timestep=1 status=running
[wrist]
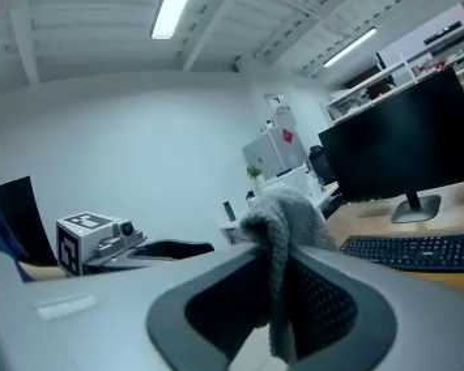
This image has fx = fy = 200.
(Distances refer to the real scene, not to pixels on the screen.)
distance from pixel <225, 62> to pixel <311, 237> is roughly 10.8 ft
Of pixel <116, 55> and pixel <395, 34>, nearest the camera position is pixel <116, 55>.
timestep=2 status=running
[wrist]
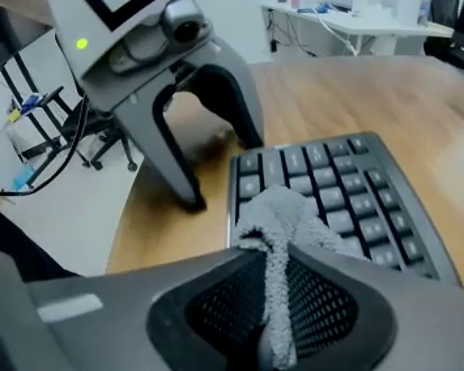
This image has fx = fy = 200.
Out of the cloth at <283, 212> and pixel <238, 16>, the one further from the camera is pixel <238, 16>.
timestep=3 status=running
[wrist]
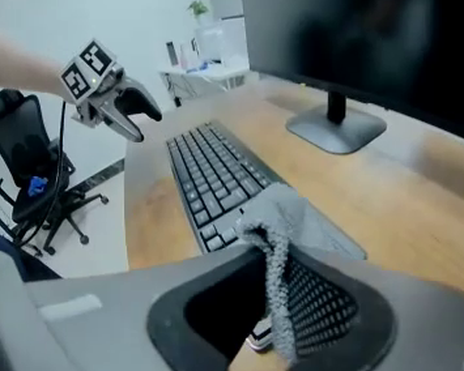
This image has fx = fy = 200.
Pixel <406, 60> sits 0.5 ft from the camera.
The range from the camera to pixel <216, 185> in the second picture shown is 0.6 ft.
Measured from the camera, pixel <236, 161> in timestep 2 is 0.6 ft away.
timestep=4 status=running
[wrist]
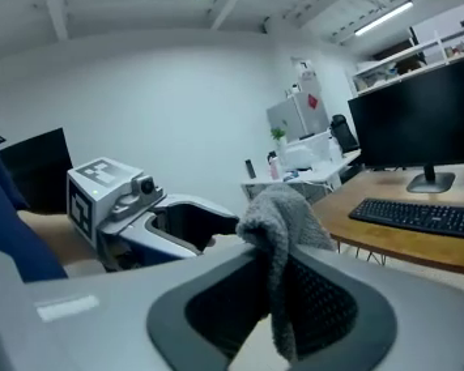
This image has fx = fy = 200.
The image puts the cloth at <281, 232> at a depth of 0.3 ft.
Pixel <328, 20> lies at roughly 8.1 ft from the camera.
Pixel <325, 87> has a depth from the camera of 9.2 ft.
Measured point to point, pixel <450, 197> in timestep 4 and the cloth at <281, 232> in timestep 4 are 2.6 ft apart.
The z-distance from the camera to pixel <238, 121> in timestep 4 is 7.6 ft.
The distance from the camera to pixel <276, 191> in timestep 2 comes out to 0.4 ft.
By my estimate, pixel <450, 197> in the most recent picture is 1.4 ft from the camera.
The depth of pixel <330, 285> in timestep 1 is 0.2 ft.
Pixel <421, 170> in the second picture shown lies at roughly 0.4 ft from the camera.
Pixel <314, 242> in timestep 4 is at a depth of 0.4 ft.
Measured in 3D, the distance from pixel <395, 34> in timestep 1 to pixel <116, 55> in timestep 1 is 16.3 ft.
